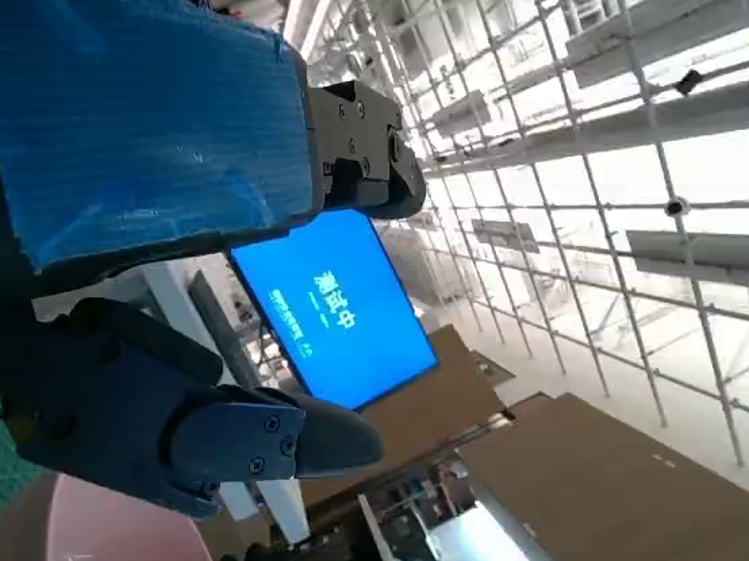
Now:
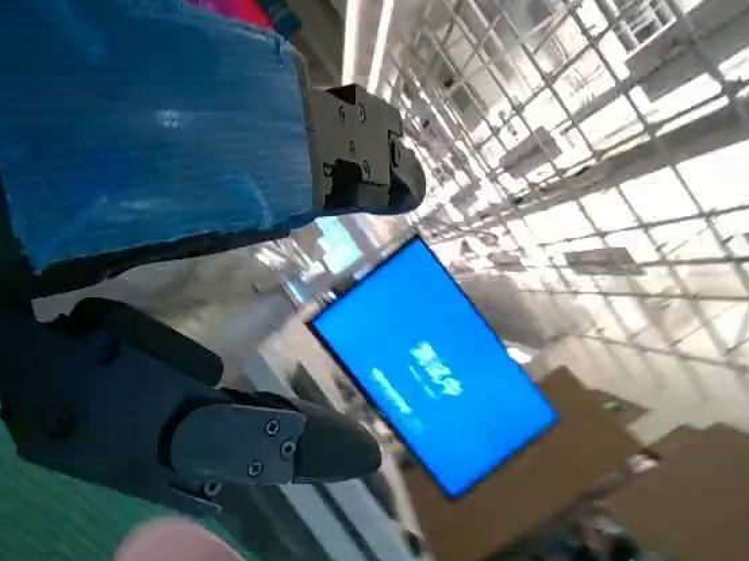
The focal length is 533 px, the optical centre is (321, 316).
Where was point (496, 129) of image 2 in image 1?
[436, 82]
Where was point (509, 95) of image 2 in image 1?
[454, 50]
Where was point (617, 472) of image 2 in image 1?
[477, 426]
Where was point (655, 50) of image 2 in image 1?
[594, 38]
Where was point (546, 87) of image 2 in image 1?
[491, 50]
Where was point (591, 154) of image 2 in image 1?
[517, 128]
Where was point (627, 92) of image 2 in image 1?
[561, 74]
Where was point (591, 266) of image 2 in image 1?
[494, 237]
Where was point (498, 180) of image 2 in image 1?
[427, 135]
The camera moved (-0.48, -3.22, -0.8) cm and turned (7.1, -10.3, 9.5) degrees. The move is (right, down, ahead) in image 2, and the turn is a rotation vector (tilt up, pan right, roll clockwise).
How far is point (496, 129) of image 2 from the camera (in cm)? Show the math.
In image 1: (436, 82)
Lens distortion: small
With the camera's turn undone = (436, 82) rotated by (-7.1, 10.3, -9.5) degrees = (497, 124)
Disparity in y = 124 - 129 = -5 px, too small to triangulate
Depth by eye: about 405.1 cm
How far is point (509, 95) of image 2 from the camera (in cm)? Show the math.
In image 1: (454, 50)
Lens distortion: small
With the camera's turn undone = (454, 50) rotated by (-7.1, 10.3, -9.5) degrees = (509, 90)
Disparity in y = 90 - 95 = -5 px, too small to triangulate
Depth by eye: about 365.4 cm
